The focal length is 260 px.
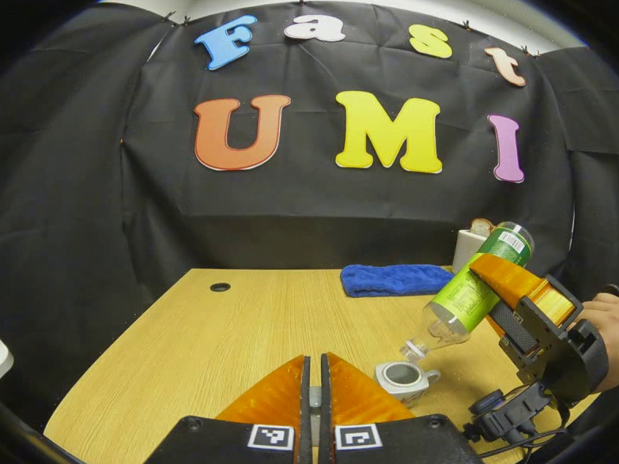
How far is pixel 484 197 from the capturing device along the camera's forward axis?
0.711m

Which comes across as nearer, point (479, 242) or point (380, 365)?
point (380, 365)

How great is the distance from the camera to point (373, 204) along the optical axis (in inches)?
28.41

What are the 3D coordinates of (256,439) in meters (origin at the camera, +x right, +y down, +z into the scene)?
(-0.018, 0.074, 0.053)

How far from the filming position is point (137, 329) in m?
0.365

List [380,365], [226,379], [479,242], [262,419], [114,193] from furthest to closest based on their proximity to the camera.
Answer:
[114,193], [479,242], [226,379], [380,365], [262,419]

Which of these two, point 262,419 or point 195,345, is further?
point 195,345

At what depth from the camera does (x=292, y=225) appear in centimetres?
72.5

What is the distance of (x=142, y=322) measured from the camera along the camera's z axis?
39.5 cm

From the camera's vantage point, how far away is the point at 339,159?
0.715m

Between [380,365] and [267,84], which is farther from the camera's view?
[267,84]

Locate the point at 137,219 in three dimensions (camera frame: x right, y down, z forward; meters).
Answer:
(-0.575, -0.063, 0.706)

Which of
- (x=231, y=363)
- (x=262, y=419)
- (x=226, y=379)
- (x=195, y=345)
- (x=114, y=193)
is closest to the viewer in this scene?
(x=262, y=419)

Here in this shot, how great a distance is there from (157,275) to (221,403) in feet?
2.174

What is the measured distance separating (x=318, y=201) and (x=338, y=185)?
0.080 metres

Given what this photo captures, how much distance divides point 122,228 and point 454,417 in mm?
975

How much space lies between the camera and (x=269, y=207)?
2.354ft

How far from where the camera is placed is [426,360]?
31.9 centimetres

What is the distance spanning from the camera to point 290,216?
719 mm

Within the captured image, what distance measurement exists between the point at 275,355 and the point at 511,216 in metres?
0.929

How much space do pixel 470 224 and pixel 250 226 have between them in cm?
70.9

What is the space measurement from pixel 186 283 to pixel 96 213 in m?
0.403

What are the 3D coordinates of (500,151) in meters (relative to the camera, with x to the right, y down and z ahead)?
(0.670, -0.348, 0.664)
